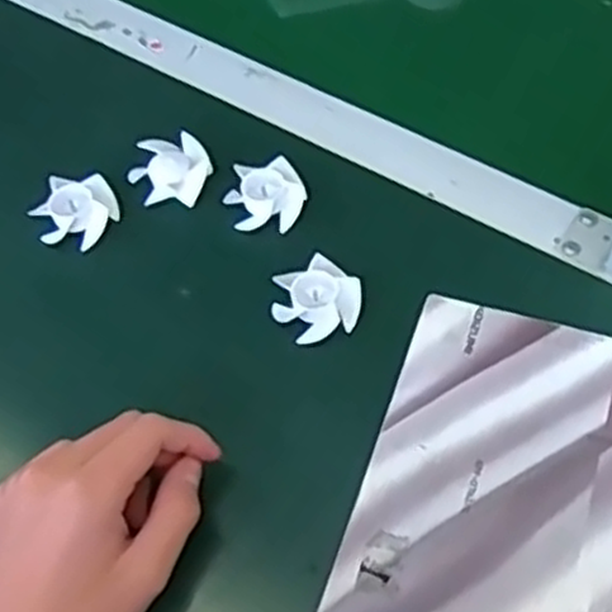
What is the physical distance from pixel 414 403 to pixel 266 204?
5.84 inches

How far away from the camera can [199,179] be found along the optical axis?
0.531 m

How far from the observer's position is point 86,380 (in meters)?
0.486

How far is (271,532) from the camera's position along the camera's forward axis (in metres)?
0.424

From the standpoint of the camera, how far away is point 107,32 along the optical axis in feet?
2.057

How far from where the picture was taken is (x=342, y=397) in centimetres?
45.5

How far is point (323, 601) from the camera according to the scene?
400 mm

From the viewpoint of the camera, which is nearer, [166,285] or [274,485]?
[274,485]

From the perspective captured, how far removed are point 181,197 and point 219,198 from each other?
0.075 feet

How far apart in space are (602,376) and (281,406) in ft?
0.535

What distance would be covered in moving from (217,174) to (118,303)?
3.77 inches

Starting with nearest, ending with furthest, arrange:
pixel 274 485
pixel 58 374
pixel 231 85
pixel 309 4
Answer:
pixel 274 485 → pixel 58 374 → pixel 231 85 → pixel 309 4

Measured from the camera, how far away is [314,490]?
43.1 cm

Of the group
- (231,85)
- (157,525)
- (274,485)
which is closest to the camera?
(157,525)

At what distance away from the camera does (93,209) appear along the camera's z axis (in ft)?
1.725

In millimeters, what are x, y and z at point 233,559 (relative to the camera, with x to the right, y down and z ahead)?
(-33, 118, 422)

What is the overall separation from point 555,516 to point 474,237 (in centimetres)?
16.3

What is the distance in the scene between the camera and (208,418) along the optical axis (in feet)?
1.493

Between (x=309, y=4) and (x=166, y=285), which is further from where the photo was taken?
(x=309, y=4)

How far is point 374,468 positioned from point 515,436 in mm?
71

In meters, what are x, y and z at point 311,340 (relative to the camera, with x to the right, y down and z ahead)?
(0.003, 0.018, 0.470)

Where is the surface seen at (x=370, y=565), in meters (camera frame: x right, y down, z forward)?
(0.029, 0.117, 0.405)

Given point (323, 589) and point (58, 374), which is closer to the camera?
point (323, 589)
